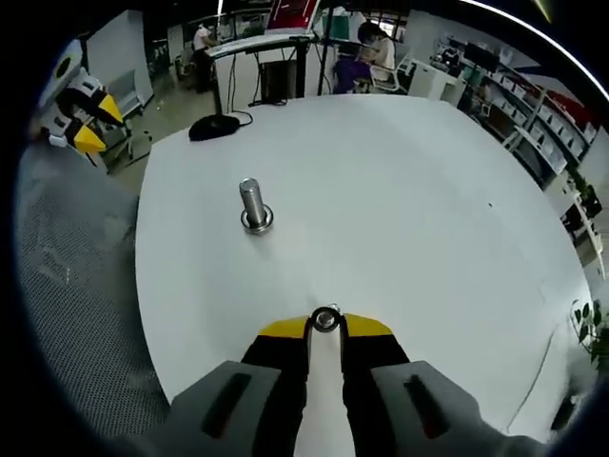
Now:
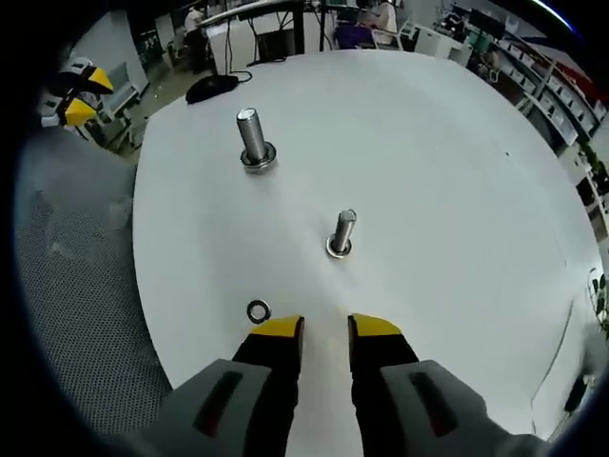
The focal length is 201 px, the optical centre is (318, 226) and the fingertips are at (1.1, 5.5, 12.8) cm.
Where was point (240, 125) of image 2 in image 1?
[242, 194]
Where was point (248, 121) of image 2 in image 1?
[250, 192]
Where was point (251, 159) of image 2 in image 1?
[250, 222]
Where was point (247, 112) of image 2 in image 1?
[250, 184]
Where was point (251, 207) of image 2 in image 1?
[249, 267]
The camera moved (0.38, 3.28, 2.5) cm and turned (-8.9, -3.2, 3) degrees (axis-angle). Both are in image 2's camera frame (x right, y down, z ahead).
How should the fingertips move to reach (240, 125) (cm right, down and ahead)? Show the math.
In image 1: (242, 194)
Lens distortion: too large to triangulate
Depth ≈ 14.5 cm
Right of the camera ≈ -6.6 cm
Down from the camera ≈ -8.6 cm
Offset = (right, down, depth) - fingertips = (-6.6, -8.6, 14.5) - (1.1, 5.5, 12.8) = (-7.7, -14.1, 1.7) cm
Between the fingers? no
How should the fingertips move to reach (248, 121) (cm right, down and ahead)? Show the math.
In image 1: (250, 192)
Lens distortion: too large to triangulate
Depth ≈ 14.3 cm
Right of the camera ≈ -5.8 cm
Down from the camera ≈ -8.7 cm
Offset = (right, down, depth) - fingertips = (-5.8, -8.7, 14.3) - (1.1, 5.5, 12.8) = (-6.9, -14.2, 1.5) cm
Between the fingers? no
